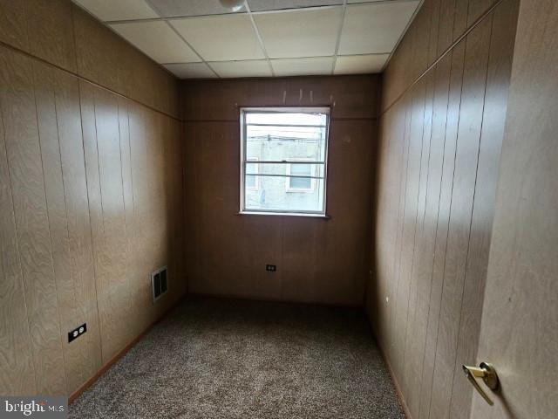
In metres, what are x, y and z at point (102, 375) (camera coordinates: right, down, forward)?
(-1.42, 1.34, 2.04)

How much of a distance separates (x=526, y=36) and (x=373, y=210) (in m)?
2.38

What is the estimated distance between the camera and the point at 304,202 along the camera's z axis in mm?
3236

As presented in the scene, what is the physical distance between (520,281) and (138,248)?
2.73 meters

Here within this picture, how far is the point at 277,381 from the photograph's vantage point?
79.3 inches

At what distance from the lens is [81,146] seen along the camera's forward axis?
1813 mm

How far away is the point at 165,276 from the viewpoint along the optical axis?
9.69 ft

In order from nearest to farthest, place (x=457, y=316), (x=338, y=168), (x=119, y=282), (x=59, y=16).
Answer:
(x=457, y=316) → (x=59, y=16) → (x=119, y=282) → (x=338, y=168)

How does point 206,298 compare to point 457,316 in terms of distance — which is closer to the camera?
point 457,316

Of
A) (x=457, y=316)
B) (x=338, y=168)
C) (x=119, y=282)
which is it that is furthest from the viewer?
(x=338, y=168)

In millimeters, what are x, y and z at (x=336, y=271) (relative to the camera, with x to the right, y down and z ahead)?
(727, 770, 3184)

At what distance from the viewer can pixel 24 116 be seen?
4.76 ft

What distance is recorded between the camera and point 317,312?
310cm

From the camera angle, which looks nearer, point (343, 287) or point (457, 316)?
point (457, 316)

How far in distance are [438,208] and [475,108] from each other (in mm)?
524

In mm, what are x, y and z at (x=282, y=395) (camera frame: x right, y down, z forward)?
(29, 1382, 1886)

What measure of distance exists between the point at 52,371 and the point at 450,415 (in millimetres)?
2344

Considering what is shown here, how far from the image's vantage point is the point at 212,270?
3.38 m

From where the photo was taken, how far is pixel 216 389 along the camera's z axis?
6.31 feet

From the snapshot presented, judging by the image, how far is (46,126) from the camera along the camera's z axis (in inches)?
61.8

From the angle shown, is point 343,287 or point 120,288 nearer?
point 120,288

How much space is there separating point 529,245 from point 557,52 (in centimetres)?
41

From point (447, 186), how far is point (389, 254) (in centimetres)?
115
